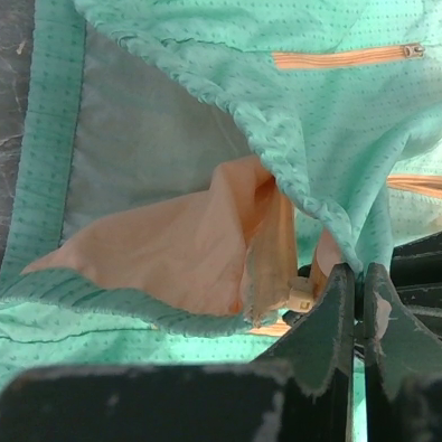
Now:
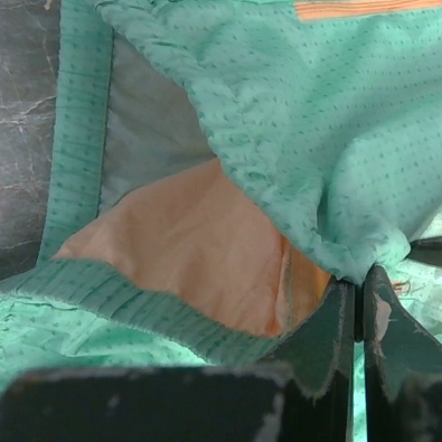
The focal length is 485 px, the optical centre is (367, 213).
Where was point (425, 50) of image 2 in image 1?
[375, 100]
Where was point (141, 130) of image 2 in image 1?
[105, 168]
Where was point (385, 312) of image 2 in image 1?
on the gripper
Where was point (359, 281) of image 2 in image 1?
on the gripper
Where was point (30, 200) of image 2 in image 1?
out of view
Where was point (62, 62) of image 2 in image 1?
[30, 102]
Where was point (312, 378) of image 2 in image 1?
on the gripper
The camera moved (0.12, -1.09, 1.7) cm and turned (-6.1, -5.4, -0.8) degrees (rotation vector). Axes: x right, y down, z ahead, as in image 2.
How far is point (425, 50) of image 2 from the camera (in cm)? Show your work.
In image 1: (375, 100)
Lens distortion: small
Corrected for the turn = (375, 100) rotated by (6.1, 5.4, 0.8) degrees = (424, 43)
Parallax in y = 43 − 50 = -7 px, too small to triangulate
Depth by eye ≈ 32.3 cm
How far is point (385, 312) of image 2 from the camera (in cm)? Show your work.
In image 1: it moves with the camera, so can't triangulate
Depth by eye ≈ 10.3 cm
